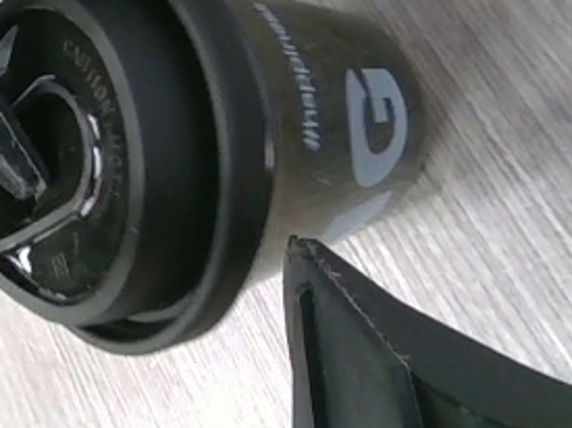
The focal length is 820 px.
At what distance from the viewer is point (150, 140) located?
13.7 centimetres

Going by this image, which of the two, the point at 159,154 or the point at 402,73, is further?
the point at 402,73

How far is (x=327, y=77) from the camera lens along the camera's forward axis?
0.168 metres

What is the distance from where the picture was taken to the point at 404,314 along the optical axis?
108 millimetres

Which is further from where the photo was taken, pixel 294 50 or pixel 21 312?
pixel 21 312

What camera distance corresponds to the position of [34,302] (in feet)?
0.538

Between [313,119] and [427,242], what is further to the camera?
[427,242]

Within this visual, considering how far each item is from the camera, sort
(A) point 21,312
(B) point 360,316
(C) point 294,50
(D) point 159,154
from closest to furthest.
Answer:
(B) point 360,316, (D) point 159,154, (C) point 294,50, (A) point 21,312

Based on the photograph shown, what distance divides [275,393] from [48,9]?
0.551ft

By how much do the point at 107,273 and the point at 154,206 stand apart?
0.018m

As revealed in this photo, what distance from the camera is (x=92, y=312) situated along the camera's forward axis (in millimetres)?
153

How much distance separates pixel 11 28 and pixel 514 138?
12.9 centimetres

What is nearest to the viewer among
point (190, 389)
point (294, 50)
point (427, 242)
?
point (294, 50)

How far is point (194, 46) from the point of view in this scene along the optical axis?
0.146 metres

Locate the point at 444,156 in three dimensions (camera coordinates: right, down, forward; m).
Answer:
(0.042, -0.016, 0.230)

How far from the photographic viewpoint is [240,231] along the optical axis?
0.146 meters

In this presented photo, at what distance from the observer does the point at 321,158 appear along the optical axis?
0.542ft

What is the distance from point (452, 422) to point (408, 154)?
0.143m

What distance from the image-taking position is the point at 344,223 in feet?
0.636

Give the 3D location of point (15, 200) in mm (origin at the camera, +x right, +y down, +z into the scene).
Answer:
(-60, -3, 174)

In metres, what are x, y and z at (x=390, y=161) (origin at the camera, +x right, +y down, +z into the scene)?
(0.024, -0.013, 0.198)

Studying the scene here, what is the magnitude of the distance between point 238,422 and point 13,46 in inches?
6.78

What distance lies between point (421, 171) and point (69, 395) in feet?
0.646
